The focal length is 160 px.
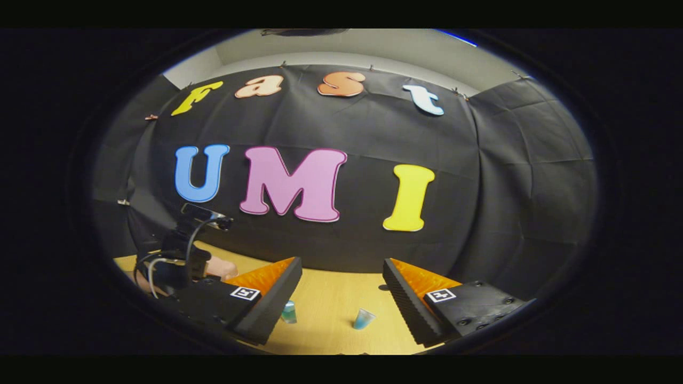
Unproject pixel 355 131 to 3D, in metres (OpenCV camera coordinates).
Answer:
(0.045, -0.272, 0.475)

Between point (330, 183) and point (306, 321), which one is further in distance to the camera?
point (330, 183)

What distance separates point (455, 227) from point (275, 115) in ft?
2.93

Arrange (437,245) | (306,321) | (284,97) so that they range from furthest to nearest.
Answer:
(437,245)
(284,97)
(306,321)

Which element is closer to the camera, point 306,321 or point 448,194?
point 306,321

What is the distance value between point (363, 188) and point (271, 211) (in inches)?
12.83

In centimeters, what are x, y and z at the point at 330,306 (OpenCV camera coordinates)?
(-3.6, 36.6, 41.0)

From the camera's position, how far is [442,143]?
49.0 centimetres

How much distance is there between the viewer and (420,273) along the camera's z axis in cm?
10.1

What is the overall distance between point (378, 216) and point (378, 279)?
1.072 feet

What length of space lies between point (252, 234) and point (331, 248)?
0.32 m

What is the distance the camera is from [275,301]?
7.2 centimetres

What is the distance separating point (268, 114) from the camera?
445 millimetres

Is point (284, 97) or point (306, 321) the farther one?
point (284, 97)

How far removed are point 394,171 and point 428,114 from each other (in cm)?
33.3

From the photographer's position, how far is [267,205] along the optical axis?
0.52 m

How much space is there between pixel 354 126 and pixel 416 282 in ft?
1.71

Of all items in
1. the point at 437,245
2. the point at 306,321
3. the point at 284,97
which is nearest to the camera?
the point at 306,321

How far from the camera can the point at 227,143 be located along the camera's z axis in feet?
1.48

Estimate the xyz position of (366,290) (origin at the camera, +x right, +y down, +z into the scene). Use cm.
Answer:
(9.2, 37.0, 52.3)

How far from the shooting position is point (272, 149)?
0.47m

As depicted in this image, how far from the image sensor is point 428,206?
1.779ft

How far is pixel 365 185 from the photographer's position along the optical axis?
51.6cm
